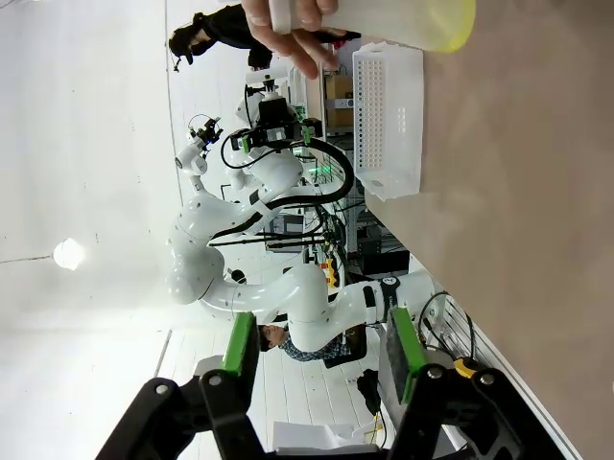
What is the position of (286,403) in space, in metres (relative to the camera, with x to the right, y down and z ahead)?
(-0.205, 1.525, 2.857)

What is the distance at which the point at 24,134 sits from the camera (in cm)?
388.8

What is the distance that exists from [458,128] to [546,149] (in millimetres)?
186

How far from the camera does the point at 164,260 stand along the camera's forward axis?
5.044 m

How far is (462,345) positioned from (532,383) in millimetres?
441

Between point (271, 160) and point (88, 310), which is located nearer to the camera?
point (271, 160)

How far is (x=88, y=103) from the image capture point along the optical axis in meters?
4.013

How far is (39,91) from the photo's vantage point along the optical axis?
3.754 m

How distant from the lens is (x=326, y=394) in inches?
116.16

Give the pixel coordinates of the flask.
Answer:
[403, 19]

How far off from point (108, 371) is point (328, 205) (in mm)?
2952

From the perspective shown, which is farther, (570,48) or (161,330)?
(161,330)

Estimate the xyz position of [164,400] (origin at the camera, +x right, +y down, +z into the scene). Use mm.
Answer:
(-43, 49, 88)

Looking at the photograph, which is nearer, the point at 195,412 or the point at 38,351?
the point at 195,412

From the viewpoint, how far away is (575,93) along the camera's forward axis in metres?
0.240

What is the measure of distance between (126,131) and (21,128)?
6.350 ft

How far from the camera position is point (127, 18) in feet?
12.075

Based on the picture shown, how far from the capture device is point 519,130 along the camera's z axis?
335 mm
